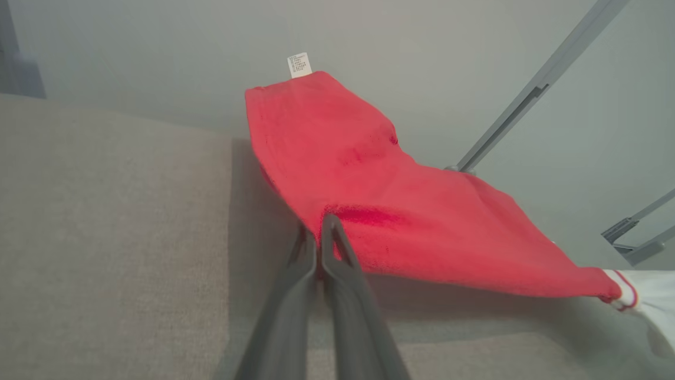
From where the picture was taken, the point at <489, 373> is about 20.7 centimetres away.
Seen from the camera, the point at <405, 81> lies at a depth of 63.1 centimetres.
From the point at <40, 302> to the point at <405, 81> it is 64.7 centimetres.
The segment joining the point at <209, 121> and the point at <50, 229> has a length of 50.3 centimetres.
